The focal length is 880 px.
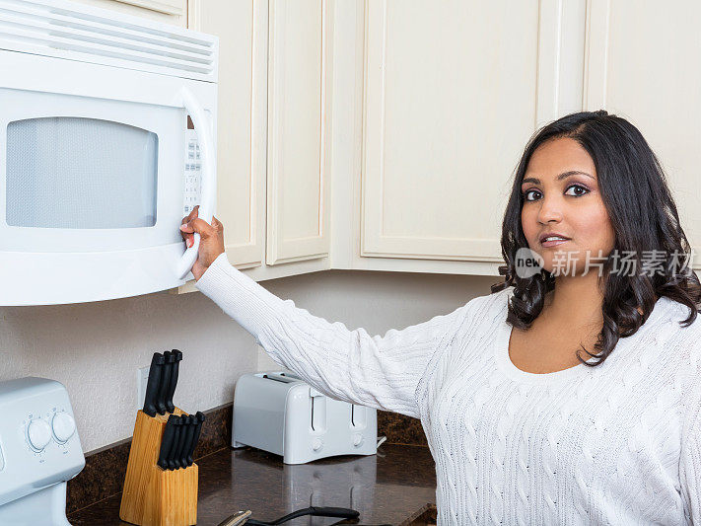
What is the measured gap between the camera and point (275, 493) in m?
1.86

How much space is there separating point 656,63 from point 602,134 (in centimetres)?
58

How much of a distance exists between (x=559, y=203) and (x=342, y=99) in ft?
2.82

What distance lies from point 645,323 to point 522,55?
2.66 feet

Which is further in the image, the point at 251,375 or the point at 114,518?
the point at 251,375

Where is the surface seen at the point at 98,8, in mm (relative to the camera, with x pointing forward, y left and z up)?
(1127, 325, 328)

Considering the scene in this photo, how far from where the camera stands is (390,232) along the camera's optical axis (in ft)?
6.60

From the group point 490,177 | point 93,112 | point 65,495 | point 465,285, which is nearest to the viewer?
point 93,112

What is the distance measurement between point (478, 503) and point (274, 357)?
1.42ft

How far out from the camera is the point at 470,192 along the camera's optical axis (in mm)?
1937

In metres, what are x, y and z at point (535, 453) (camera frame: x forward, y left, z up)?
(1.24, -0.26, -0.27)

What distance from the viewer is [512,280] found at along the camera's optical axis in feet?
4.89

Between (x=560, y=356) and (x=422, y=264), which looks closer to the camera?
(x=560, y=356)

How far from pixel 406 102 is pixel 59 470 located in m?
1.05

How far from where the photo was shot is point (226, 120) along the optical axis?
1584 mm

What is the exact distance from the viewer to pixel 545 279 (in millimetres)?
1423

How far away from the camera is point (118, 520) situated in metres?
1.65

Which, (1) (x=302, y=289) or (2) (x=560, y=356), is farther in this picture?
(1) (x=302, y=289)

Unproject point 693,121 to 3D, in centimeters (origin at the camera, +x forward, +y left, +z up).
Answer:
(177, -69, 28)

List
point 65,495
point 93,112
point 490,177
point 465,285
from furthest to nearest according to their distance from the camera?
1. point 465,285
2. point 490,177
3. point 65,495
4. point 93,112

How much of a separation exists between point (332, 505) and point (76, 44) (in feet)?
3.60

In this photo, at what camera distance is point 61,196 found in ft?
3.68

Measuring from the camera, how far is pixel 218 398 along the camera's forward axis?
2195 mm
